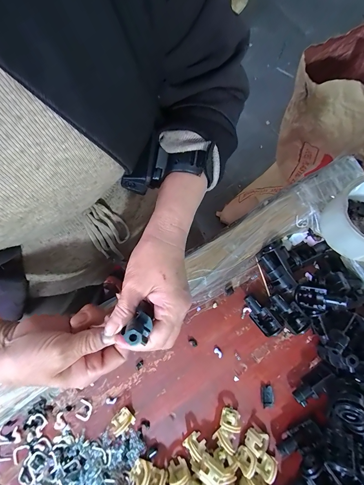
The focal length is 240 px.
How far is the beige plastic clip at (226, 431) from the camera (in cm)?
27.4
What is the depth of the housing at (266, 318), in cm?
29.3
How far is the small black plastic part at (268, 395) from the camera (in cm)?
28.7
